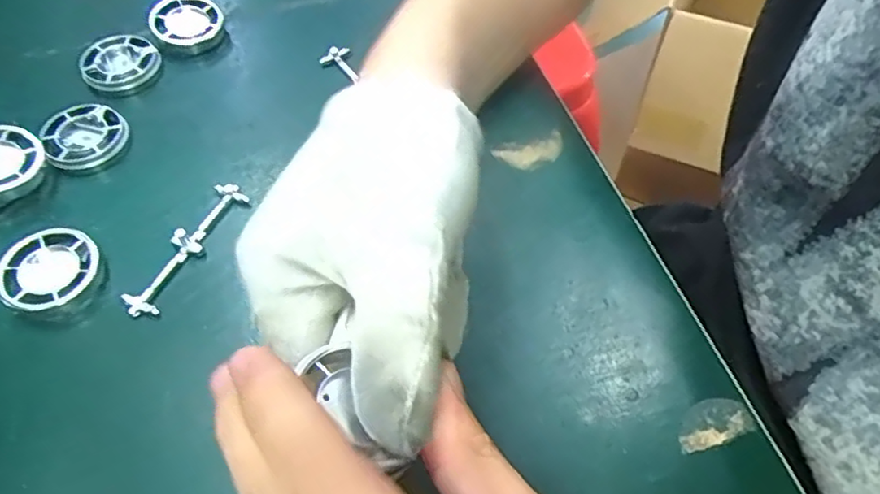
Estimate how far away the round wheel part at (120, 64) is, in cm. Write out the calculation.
Endpoints: (78, 64), (162, 64)
Physical span ≈ 4.5 cm
Apparent span = 162 - 78 = 84 px
Focal length ≈ 610 px
Depth = focal length * physical span / apparent span = 610 * 4.5 / 84 = 32.7 cm
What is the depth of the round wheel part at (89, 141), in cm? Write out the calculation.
Endpoints: (38, 134), (130, 134)
Physical span ≈ 4.5 cm
Apparent span = 130 - 38 = 92 px
Depth = focal length * physical span / apparent span = 610 * 4.5 / 92 = 29.8 cm
